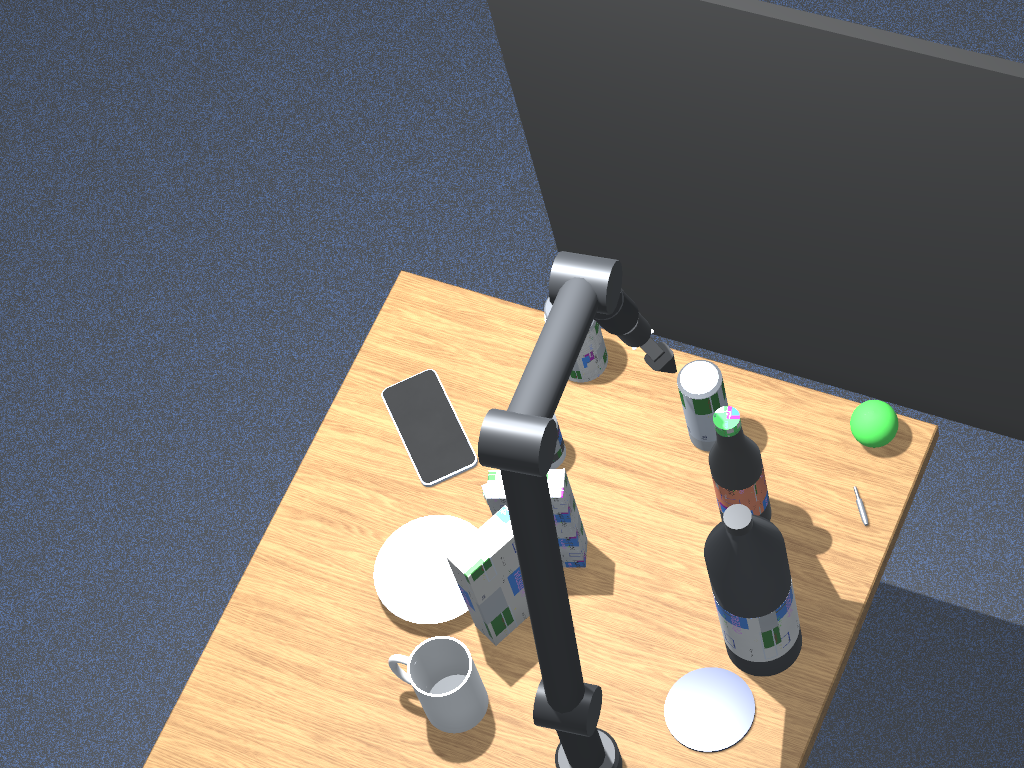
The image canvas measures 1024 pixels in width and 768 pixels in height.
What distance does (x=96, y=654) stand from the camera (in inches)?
156.60

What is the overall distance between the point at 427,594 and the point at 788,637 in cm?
44.9

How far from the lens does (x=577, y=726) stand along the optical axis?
2.883 m

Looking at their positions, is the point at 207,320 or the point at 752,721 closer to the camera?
the point at 752,721

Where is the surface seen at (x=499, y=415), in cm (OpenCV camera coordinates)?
(-1.2, 3.0, 255.2)

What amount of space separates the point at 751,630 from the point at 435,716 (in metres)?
0.381

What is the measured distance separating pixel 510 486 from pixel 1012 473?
1.476 metres

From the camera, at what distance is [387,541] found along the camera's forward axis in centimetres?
322.3

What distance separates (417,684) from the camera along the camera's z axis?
10.110ft

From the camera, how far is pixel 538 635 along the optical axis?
109.44 inches

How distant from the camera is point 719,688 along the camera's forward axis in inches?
121.08

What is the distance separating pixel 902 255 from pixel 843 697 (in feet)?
2.054

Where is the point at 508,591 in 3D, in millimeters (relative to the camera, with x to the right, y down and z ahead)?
(-4, 238, 3091)

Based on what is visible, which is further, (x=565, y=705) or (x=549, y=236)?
(x=549, y=236)

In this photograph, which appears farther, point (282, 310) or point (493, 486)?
point (282, 310)

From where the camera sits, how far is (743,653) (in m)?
3.035

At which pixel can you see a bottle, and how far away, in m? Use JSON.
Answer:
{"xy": [753, 592], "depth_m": 2.893}

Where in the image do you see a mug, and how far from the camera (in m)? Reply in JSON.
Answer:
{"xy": [444, 683], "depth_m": 3.138}

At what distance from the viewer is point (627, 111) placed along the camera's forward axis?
357.8cm
